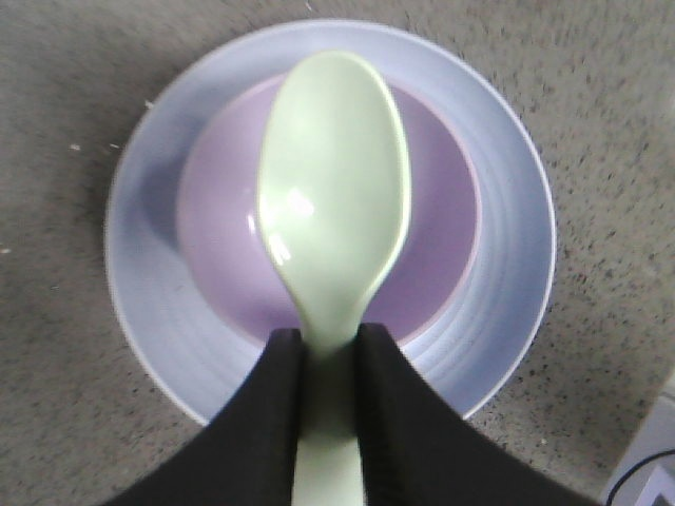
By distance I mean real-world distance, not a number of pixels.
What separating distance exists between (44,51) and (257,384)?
0.295 meters

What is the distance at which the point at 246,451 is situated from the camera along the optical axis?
6.9 cm

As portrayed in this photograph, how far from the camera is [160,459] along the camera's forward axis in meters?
0.270

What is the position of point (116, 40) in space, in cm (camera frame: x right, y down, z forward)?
(-12.3, -11.2, 30.7)

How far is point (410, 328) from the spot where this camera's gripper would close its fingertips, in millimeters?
112

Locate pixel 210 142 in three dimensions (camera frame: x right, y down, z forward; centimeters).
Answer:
(-5.5, -4.2, 24.9)

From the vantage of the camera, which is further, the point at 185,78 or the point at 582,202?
the point at 582,202

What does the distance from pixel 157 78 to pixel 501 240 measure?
0.709ft

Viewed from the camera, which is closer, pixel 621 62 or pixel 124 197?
pixel 124 197

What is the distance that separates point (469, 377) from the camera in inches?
10.27

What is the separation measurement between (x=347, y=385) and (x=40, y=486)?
0.788ft

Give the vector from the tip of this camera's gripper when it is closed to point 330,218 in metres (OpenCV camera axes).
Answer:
(0.001, -0.033, 0.001)

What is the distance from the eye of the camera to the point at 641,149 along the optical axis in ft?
0.987

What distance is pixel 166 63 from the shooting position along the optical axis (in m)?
0.305

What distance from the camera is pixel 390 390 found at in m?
0.087

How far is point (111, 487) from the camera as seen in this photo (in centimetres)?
26.8

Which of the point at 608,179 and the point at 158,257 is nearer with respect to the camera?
the point at 158,257

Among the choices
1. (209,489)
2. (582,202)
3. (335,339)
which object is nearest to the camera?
(209,489)

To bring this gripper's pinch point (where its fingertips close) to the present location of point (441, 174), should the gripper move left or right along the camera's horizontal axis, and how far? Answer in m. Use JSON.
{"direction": "right", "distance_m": 0.058}

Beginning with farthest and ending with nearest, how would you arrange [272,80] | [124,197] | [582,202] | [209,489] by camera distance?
[582,202], [124,197], [272,80], [209,489]

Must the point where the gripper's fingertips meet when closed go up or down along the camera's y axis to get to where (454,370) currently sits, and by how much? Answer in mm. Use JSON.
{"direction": "down", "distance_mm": 43}

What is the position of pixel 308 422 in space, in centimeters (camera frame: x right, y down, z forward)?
(-0.4, 4.1, 11.0)

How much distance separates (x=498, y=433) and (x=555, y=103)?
7.43 inches

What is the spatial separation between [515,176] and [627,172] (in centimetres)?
7.2

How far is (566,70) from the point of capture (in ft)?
1.011

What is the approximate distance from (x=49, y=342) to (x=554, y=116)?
0.309 meters

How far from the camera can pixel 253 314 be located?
237 millimetres
